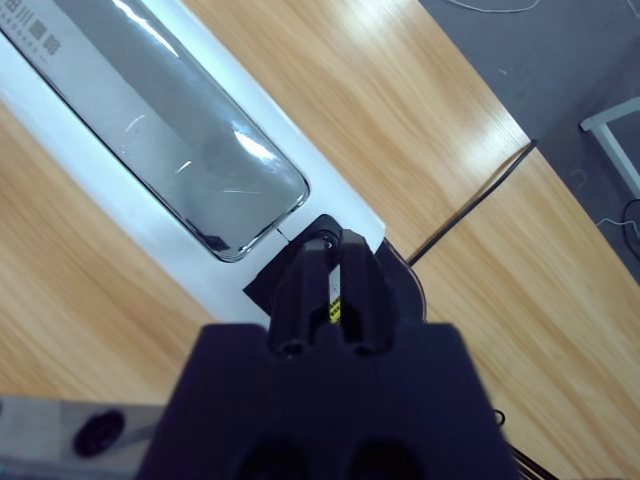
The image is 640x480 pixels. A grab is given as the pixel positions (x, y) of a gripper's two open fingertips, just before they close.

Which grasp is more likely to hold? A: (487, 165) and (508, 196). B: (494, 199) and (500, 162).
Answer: A

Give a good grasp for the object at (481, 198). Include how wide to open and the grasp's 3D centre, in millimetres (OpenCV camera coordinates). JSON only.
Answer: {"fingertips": [[495, 167], [508, 184]], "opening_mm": 29, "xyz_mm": [232, -106, 396]}

